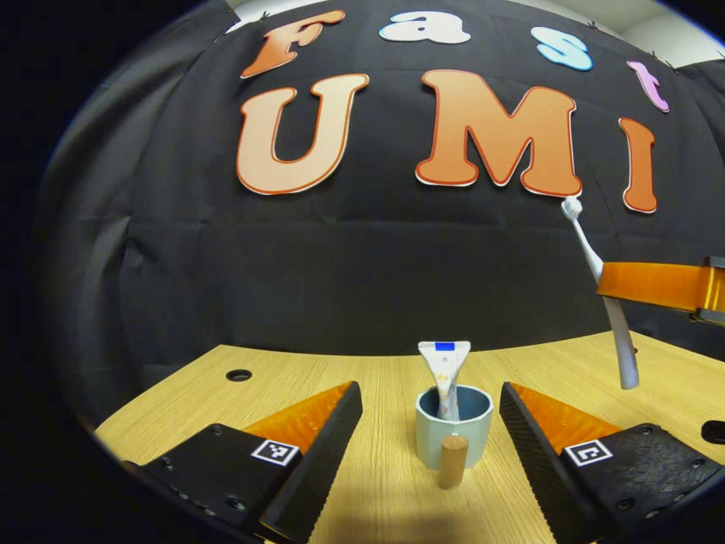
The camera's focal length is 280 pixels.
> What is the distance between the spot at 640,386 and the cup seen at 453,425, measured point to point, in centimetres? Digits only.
42
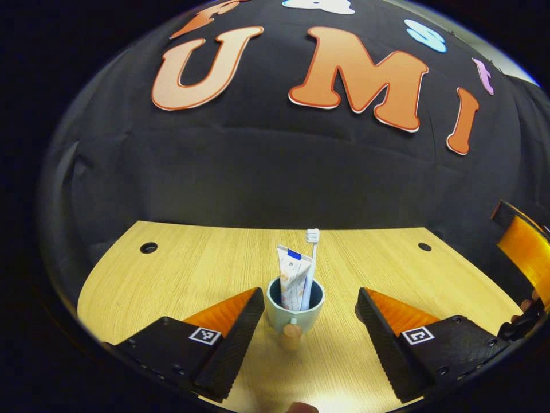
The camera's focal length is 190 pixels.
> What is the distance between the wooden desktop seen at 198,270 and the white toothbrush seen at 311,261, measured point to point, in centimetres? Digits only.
31
